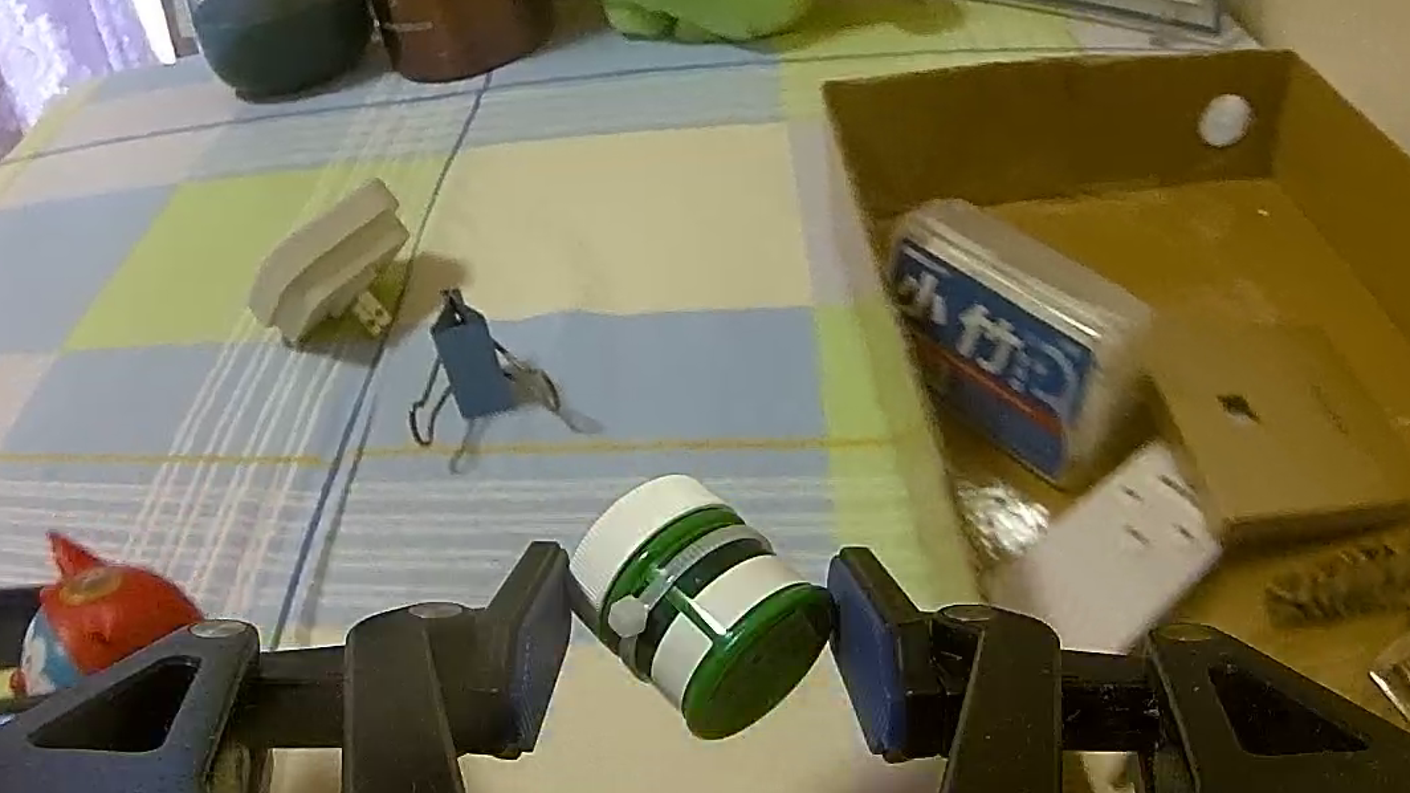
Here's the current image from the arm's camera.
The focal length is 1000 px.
**Which half of the photo should I crop off to remove the blue-labelled packet at 1015,337, right or left?**
right

**To reach the white socket block at 1128,543 starting at the small green-and-white jar at 704,609, which would be the wrong way to move in the image, right or left?**
left

**From the camera's view, which way should the small green-and-white jar at 704,609 be slid if it is meant to get closer to the blue-labelled packet at 1015,337 sideways: left or right?**
right

**Of the statements the white socket block at 1128,543 is nearer or the small green-and-white jar at 704,609 is nearer, regarding closeness to the lens, which one is an error?**
the white socket block is nearer

**If a robot cleared objects in order of distance from the camera, nearest first, would the blue-labelled packet at 1015,337 be cleared before the small green-and-white jar at 704,609?**
no

